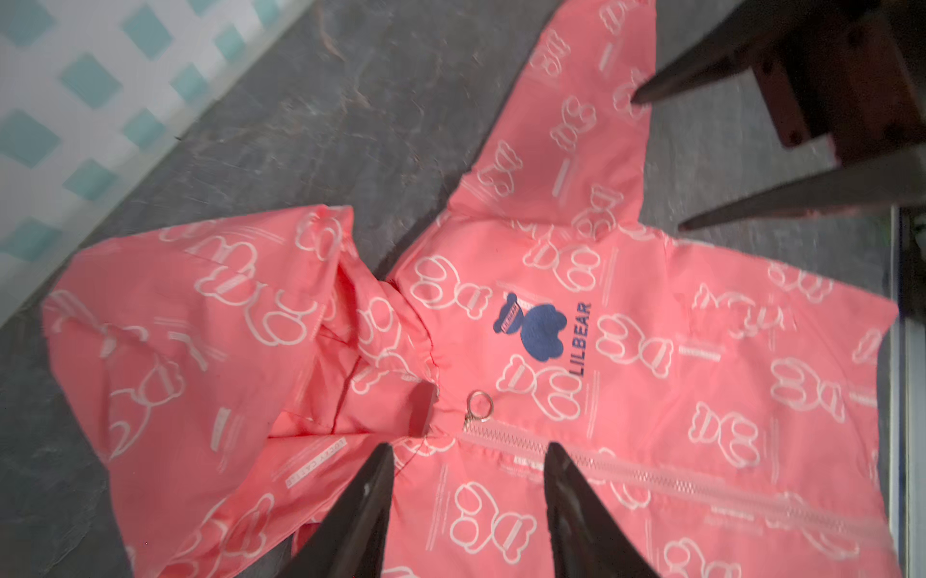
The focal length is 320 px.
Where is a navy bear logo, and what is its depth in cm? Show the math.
Location: (541, 323)
Edge pixels: (500, 309), (560, 340)
Span in pixels = sqrt((560 - 500)**2 + (340 - 309)**2) = 68 px
Real span ~ 5.7 cm
Distance = focal length * real span / span in pixels = 320 * 5.7 / 68 = 26.8 cm
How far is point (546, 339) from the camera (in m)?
0.277
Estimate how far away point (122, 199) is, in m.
0.269
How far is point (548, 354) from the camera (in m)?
0.274
